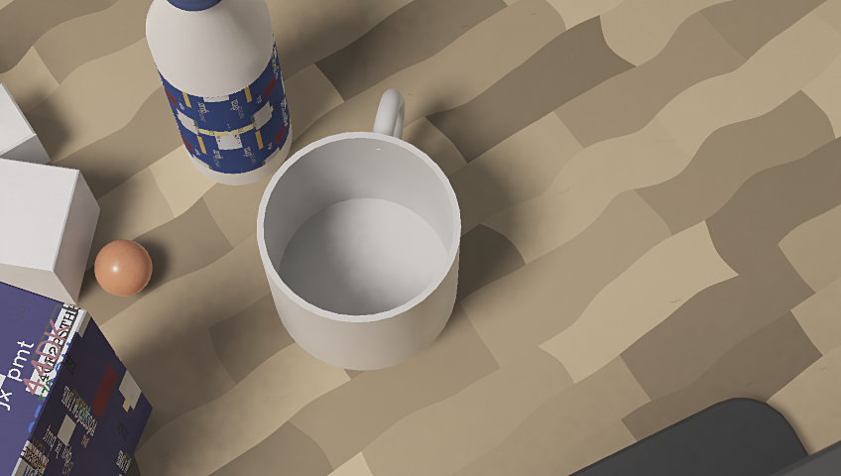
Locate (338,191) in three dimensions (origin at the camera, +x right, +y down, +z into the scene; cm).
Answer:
(-4.0, -2.2, 74.8)

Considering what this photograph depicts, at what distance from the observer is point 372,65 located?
791 mm

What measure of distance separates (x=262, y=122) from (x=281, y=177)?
0.133ft

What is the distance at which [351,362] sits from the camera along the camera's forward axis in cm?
72.3

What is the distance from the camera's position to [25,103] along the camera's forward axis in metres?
0.78

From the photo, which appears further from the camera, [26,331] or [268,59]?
[268,59]

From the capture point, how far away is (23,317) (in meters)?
0.58

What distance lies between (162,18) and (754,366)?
12.68 inches

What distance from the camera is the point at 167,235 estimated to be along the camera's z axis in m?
0.76

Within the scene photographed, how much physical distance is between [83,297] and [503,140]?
0.22 meters

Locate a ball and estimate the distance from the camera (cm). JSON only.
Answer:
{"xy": [123, 268], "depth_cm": 72.5}

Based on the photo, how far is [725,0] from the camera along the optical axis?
80.4 cm

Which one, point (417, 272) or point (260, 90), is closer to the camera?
point (260, 90)

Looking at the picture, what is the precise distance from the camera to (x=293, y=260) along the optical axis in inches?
29.52

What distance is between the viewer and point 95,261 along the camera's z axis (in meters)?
0.73

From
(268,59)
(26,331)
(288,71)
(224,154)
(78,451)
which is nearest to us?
(26,331)

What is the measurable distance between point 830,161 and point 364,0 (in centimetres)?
25.3

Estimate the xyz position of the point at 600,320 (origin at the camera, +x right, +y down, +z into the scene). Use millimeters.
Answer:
(87, 40, 743)
